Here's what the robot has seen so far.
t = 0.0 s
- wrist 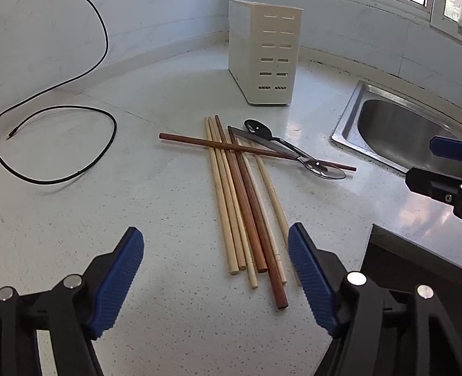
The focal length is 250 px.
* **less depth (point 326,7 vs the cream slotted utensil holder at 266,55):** The cream slotted utensil holder at 266,55
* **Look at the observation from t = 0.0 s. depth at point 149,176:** 27 centimeters
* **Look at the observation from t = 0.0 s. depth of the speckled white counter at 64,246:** 20 centimeters
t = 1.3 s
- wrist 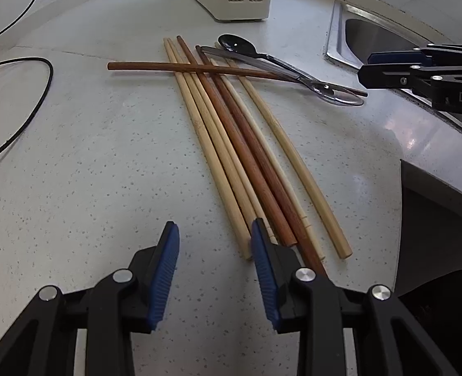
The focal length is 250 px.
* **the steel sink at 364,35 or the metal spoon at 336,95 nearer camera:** The metal spoon
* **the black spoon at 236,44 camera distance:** 23 centimeters
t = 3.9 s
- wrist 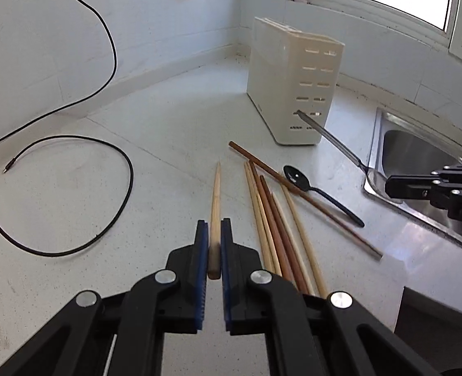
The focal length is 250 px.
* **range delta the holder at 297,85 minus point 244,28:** -39 centimeters
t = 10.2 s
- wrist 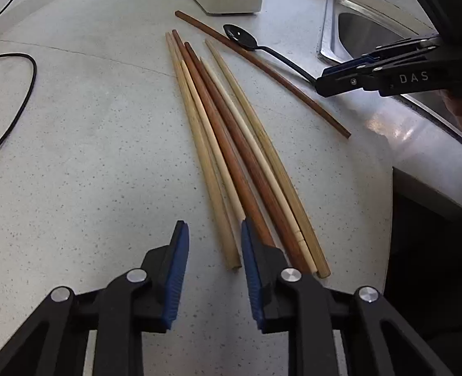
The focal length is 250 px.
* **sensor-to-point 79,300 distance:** 6 centimeters
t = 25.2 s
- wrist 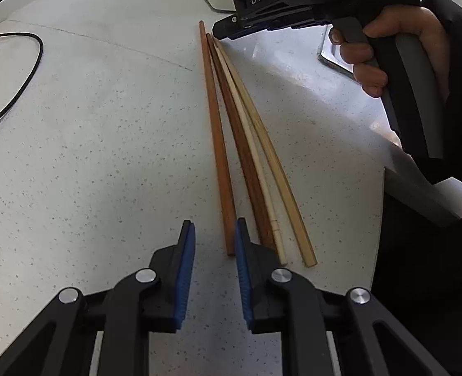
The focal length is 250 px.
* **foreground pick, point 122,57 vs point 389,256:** Point 389,256
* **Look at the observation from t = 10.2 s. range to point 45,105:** 17 centimeters
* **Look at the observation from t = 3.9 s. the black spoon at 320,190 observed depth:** 32 centimeters
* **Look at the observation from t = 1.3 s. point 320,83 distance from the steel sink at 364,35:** 41 centimeters
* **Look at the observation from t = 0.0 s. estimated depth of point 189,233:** 22 centimeters
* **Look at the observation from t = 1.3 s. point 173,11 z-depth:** 31 centimeters
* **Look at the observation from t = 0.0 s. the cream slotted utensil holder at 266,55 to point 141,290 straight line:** 35 centimeters
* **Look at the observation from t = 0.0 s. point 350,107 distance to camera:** 43 centimeters
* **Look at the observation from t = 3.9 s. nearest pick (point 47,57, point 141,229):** Point 141,229
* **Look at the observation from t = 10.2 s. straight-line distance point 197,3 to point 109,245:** 33 centimeters
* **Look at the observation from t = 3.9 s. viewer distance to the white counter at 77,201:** 27 centimeters
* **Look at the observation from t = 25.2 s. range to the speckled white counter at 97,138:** 15 centimeters
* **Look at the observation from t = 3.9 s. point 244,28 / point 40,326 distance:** 88 centimeters
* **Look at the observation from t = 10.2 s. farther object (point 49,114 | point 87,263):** Point 49,114
